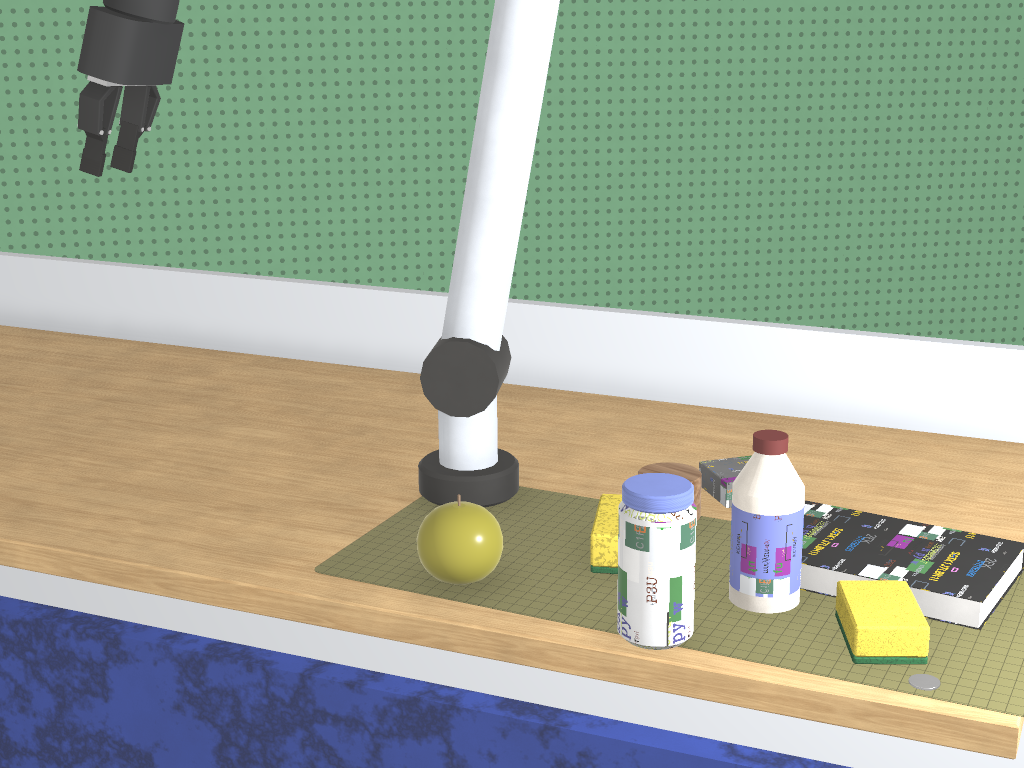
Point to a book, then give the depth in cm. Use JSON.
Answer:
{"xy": [913, 556], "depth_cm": 136.3}

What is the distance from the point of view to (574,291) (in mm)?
3877

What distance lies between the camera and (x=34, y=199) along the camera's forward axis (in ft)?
11.816

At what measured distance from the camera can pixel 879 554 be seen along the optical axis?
1.368m

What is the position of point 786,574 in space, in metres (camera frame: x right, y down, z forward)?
(0.236, 0.164, 1.306)

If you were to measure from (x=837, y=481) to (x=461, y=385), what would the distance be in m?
0.424

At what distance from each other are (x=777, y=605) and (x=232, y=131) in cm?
260.9

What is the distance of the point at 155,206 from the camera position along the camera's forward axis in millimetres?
3651

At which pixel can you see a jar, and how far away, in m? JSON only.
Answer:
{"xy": [656, 560], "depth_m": 1.220}

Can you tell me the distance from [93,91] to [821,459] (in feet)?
2.837

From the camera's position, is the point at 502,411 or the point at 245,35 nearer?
the point at 502,411

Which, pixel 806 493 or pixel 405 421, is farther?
pixel 405 421

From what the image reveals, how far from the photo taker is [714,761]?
2.662 feet

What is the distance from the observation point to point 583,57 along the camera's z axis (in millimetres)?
3710

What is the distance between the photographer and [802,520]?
1.307m

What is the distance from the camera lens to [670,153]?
381.4cm

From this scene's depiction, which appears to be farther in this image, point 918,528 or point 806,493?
point 806,493

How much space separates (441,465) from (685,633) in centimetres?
41.2

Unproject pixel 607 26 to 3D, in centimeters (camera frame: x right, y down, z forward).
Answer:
(23.3, -87.2, 369.8)
